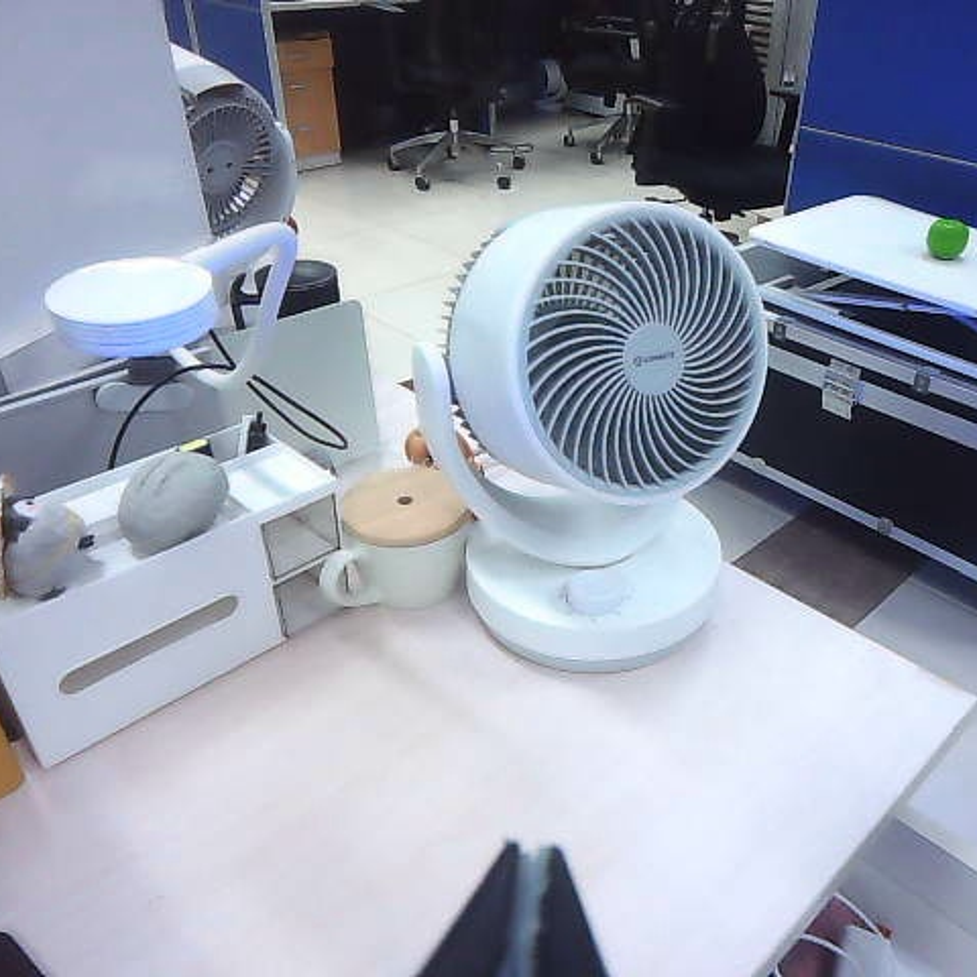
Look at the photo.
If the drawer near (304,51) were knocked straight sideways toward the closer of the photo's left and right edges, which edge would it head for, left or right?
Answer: left
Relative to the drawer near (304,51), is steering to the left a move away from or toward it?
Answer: toward
